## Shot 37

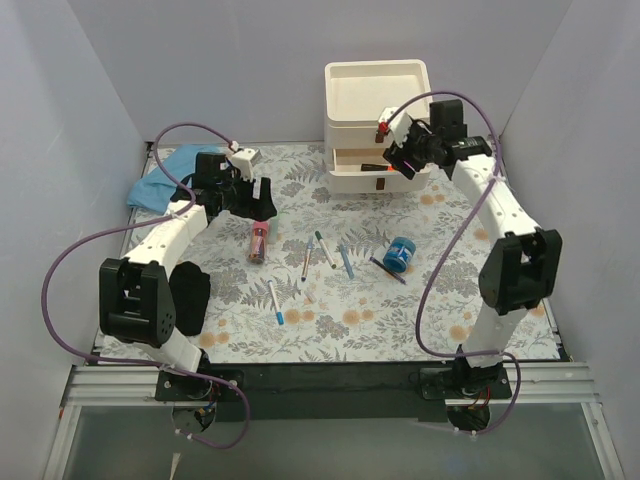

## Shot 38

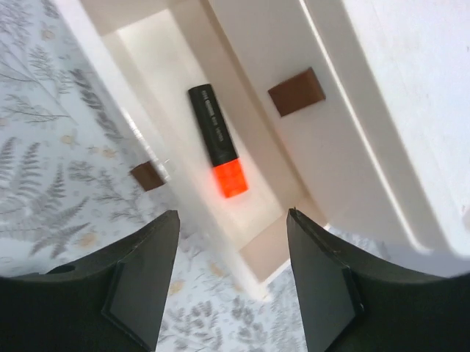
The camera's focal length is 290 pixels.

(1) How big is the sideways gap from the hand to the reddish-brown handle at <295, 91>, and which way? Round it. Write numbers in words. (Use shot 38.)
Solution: Right by four centimetres.
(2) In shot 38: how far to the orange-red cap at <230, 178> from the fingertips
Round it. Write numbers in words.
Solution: Twelve centimetres.
